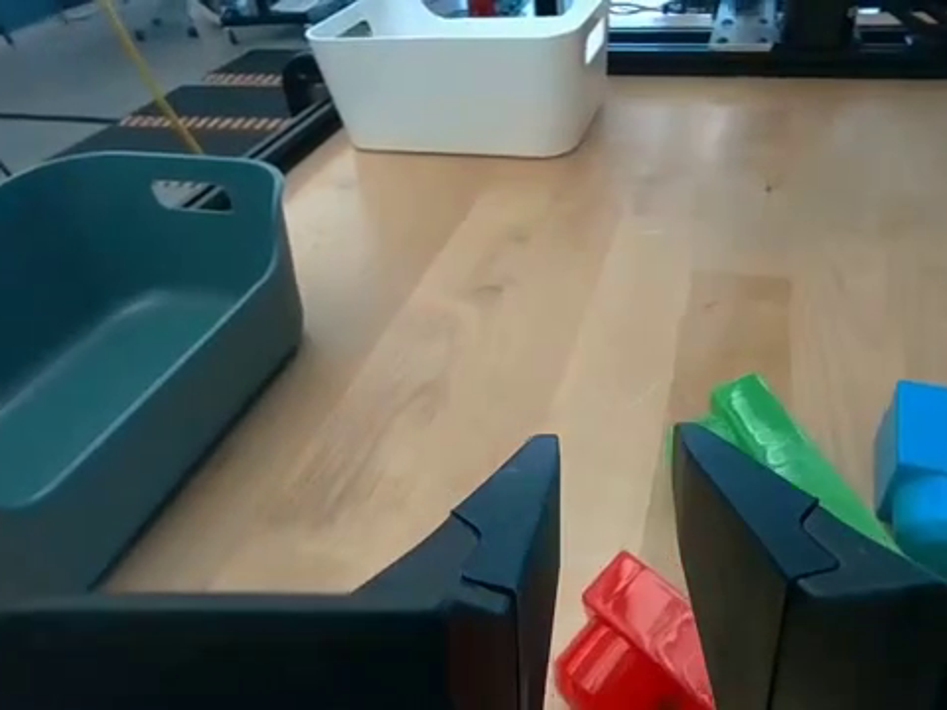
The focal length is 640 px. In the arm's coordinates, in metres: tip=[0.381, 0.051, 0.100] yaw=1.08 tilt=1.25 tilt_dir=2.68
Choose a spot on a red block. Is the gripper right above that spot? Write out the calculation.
Red block: at (632, 661)
Where the gripper would land: (609, 682)
Gap right in the picture ≈ 0.006 m
Gap up in the picture ≈ 0.004 m
Picture right, in the arm's axes = (cos(yaw), sin(yaw)) = (cos(1.08), sin(1.08)) = (0.471, 0.882)
Picture up, in the arm's axes = (-sin(yaw), cos(yaw)) = (-0.882, 0.471)
Move = gap right × picture right + gap up × picture up = 0.006 × (0.471, 0.882) + 0.004 × (-0.882, 0.471) = (-0.001, 0.007) m
Target = tip + move = (0.381, 0.051) + (-0.001, 0.007) = (0.380, 0.058) m
Length of the move = √((-0.001)² + 0.007²) = 0.007 m
Lined up (within 0.02 m)? 0.007 < 0.02, so yes
